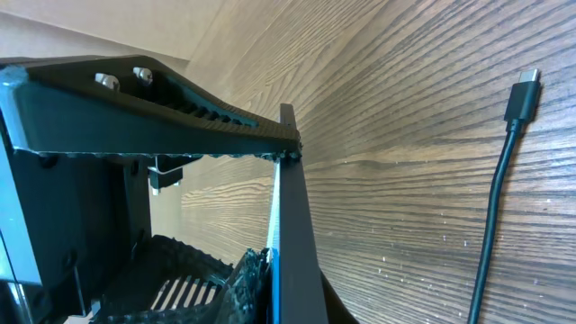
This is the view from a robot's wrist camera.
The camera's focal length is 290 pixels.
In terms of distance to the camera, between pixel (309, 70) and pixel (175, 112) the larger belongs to pixel (309, 70).
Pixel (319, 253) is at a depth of 291 mm.
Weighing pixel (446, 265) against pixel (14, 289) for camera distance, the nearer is pixel (14, 289).
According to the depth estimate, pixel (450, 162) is 185 mm from the camera.
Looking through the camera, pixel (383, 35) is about 237 mm away.
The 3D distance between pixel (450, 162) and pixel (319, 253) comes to 157 mm.
